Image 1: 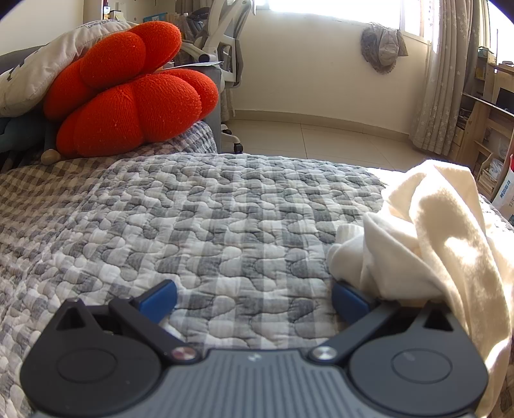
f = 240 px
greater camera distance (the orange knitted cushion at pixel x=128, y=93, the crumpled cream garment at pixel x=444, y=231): The orange knitted cushion
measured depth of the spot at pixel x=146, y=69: 0.393 metres
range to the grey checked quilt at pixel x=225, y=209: 0.225 metres
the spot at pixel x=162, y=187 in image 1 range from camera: 0.250 metres
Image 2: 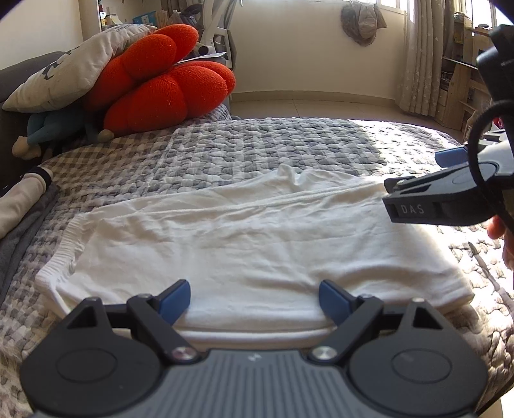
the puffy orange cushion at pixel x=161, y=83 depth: 0.419 metres
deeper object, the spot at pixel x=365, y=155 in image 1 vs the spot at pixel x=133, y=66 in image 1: The spot at pixel x=365, y=155 in image 1
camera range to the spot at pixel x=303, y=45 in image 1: 1.577 metres
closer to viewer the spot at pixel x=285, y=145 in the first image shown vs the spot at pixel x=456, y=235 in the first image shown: The spot at pixel x=456, y=235 in the first image shown
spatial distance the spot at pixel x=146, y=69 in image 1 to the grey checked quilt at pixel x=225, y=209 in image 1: 0.410 metres
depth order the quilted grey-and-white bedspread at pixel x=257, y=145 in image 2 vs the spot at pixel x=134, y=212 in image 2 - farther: The quilted grey-and-white bedspread at pixel x=257, y=145 in image 2
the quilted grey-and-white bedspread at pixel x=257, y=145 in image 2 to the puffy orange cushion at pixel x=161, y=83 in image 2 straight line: 0.278 metres
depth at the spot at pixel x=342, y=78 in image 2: 1.848 metres
